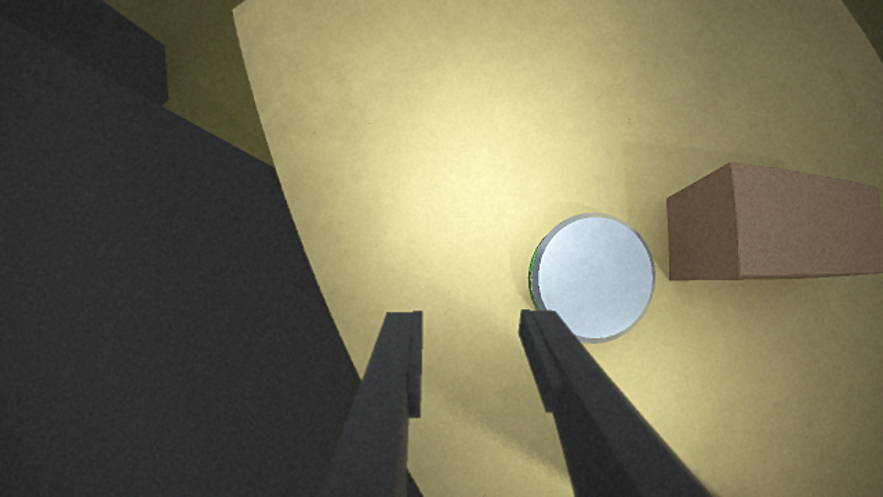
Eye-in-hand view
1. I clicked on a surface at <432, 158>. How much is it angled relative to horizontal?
0 deg
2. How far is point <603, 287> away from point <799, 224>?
135mm
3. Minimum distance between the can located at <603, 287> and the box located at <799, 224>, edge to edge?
25mm
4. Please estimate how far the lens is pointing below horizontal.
80 deg
